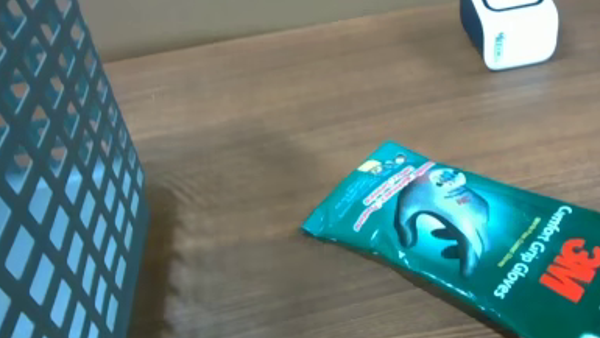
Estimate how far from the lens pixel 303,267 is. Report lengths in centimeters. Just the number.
42
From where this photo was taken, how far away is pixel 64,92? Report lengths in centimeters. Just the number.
34
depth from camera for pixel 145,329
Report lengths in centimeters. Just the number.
41
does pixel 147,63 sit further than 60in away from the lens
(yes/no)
no
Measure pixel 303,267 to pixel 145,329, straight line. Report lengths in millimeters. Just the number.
132
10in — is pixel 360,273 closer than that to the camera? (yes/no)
no
